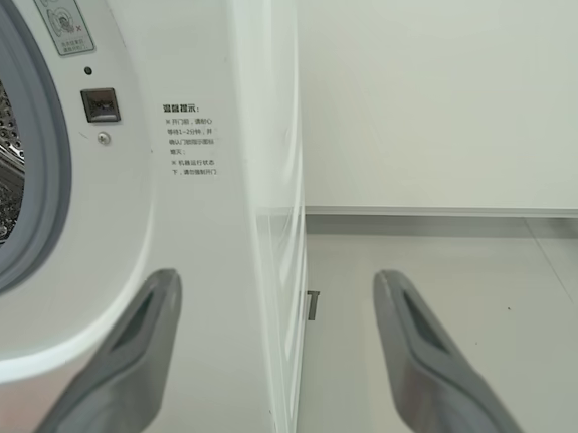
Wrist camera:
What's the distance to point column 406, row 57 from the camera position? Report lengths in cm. 86.7
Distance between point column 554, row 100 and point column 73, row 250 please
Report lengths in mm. 819
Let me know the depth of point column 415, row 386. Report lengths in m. 0.090
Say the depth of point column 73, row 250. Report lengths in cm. 37.0
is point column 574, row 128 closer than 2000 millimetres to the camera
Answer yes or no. Yes.
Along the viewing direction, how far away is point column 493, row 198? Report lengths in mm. 973
